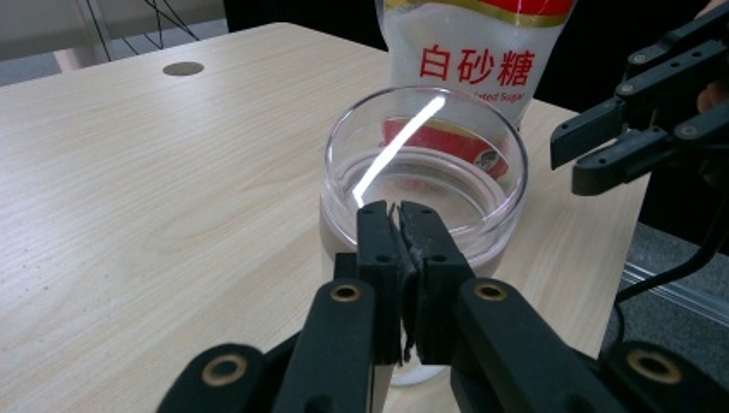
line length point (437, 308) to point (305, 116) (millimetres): 356
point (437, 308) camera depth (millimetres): 77
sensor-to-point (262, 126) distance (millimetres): 379
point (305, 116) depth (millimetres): 403
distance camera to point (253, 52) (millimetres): 540
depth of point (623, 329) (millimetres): 924
